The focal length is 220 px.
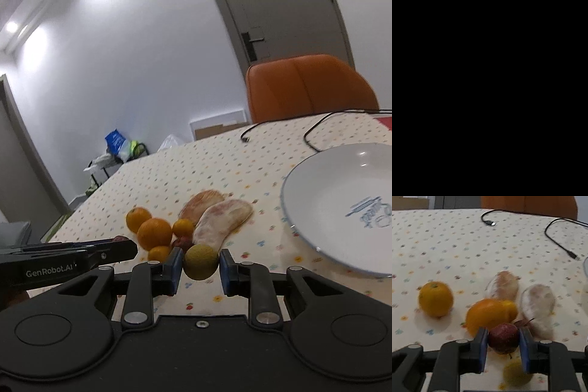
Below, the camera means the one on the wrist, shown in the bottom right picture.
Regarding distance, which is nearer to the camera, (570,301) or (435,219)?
(570,301)

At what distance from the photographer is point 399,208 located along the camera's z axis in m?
1.457

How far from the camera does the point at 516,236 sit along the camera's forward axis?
1.459ft

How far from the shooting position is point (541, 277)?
333 mm

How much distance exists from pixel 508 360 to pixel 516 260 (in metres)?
0.194

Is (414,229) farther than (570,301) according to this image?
Yes

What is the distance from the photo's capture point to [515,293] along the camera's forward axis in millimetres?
283

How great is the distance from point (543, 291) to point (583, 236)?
0.357 meters

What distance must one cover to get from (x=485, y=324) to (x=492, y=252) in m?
0.194

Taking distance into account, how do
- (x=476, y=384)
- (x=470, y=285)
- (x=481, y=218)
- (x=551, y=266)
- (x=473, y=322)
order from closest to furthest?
(x=476, y=384) → (x=473, y=322) → (x=470, y=285) → (x=551, y=266) → (x=481, y=218)

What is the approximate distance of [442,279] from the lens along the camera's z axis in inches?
11.48

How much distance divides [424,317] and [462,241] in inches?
7.63

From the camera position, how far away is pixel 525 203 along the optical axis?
0.744 m

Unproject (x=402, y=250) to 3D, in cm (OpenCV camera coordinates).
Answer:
(-14.4, -7.0, 33.2)

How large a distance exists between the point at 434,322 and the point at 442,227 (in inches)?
10.00

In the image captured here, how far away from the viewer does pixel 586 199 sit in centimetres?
123.3

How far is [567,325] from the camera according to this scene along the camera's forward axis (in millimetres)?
256

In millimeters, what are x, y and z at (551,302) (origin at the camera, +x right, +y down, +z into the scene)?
(79, 11, 274)

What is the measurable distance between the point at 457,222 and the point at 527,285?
24.1cm

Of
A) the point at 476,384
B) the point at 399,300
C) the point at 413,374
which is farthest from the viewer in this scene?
the point at 399,300

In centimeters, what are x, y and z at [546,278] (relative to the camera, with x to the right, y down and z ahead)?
(8.8, -2.4, 33.3)

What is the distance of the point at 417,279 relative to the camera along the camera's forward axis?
0.282 metres

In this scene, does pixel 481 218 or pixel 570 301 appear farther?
pixel 481 218
